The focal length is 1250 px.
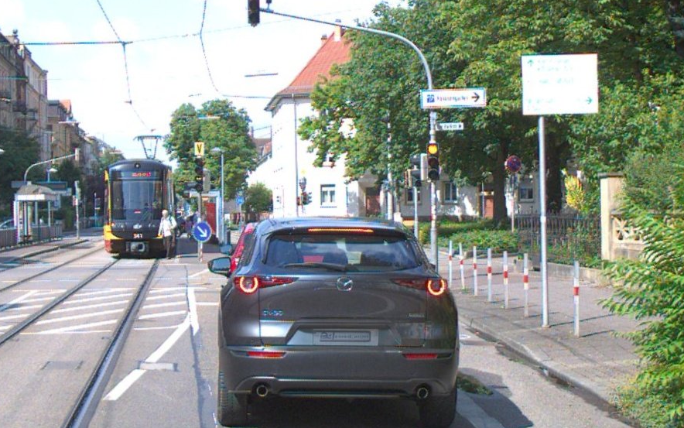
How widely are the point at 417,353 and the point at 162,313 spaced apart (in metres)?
11.6

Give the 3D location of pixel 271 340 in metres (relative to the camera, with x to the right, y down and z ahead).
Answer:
(-0.49, 0.84, 8.71)

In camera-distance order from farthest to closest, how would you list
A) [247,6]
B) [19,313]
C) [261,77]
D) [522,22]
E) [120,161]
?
[261,77]
[120,161]
[522,22]
[247,6]
[19,313]

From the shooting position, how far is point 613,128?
24078mm

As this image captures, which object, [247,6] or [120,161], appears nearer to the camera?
[247,6]

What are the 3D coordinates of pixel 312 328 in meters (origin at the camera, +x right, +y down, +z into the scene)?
(-0.21, 0.74, 8.48)

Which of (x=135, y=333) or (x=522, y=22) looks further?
(x=522, y=22)

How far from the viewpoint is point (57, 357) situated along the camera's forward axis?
13.5 meters

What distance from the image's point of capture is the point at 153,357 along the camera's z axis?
1378 centimetres

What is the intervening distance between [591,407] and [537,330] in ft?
19.1

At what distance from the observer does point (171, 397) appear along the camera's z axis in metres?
10.7

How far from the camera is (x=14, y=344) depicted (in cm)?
1514

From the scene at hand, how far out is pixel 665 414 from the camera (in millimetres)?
9694

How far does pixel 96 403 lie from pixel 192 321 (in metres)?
8.47

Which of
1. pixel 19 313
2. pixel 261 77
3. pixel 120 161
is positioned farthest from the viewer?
pixel 261 77

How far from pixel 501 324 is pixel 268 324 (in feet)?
30.7

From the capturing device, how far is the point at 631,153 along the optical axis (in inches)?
886

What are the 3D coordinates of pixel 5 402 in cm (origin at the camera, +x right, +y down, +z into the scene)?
(-279, 149, 1027)

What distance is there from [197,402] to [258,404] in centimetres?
144

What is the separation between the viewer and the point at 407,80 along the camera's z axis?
4798 cm

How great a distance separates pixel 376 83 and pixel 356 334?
1562 inches

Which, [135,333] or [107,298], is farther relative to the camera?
[107,298]

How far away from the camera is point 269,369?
28.4 feet
